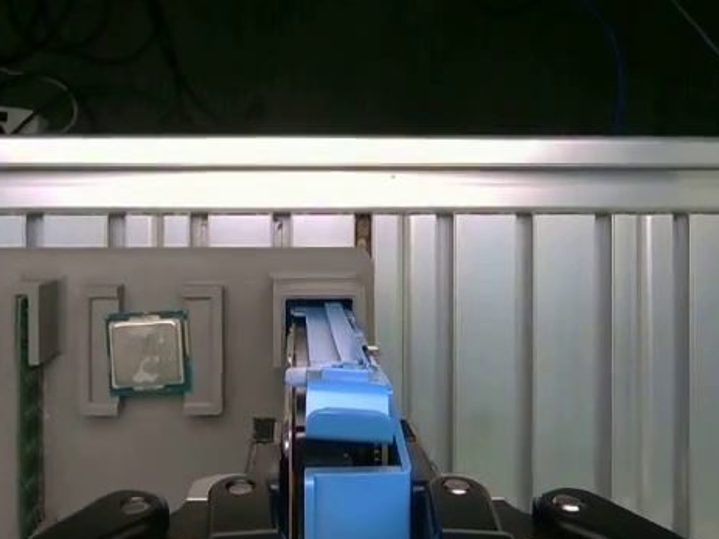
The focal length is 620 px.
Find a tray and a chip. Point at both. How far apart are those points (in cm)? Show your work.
Tray: at (230, 277), depth ~ 28.6 cm
Chip: at (146, 353), depth ~ 27.5 cm
Offset in the image plane ~ 4.9 cm
Depth offset = 28.6 - 27.5 = 1.1 cm
Distance = sqrt(offset in the image plane**2 + depth offset**2) = sqrt(4.9**2 + 1.1**2) = 5.0 cm
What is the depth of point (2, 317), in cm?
28.2
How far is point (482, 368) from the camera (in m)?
0.300
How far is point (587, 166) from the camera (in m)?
0.301
